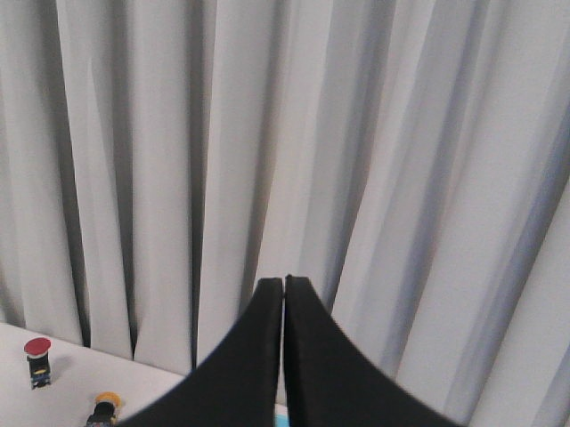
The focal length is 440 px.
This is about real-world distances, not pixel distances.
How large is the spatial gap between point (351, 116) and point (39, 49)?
0.45 metres

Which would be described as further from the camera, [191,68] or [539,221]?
[191,68]

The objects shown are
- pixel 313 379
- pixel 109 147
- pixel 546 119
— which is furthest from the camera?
pixel 109 147

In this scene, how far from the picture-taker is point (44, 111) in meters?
0.66

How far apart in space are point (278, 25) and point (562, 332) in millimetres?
532

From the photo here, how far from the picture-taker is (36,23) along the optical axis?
61.5 cm

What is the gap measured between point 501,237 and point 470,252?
4.1cm

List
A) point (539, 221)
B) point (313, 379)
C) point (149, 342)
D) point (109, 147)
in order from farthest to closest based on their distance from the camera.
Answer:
point (149, 342), point (109, 147), point (539, 221), point (313, 379)

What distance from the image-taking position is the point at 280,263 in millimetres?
632

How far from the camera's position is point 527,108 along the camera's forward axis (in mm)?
487

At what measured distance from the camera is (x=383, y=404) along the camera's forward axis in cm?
6.2

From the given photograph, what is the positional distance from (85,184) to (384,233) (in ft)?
1.47

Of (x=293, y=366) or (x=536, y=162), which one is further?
(x=536, y=162)

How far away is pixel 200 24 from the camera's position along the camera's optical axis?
0.60 metres

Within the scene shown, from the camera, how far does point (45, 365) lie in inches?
28.23

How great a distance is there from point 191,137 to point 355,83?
249 millimetres

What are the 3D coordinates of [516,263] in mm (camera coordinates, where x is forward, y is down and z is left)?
(586, 80, -310)

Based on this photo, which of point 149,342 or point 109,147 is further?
point 149,342

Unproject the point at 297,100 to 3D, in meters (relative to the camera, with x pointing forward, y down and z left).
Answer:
(0.552, -0.129, -0.020)

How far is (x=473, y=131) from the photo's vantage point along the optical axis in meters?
0.54

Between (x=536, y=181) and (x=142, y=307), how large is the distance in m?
0.63

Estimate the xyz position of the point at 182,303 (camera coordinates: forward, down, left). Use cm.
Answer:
(72.6, 16.6, 16.5)

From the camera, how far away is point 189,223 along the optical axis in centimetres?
68.2
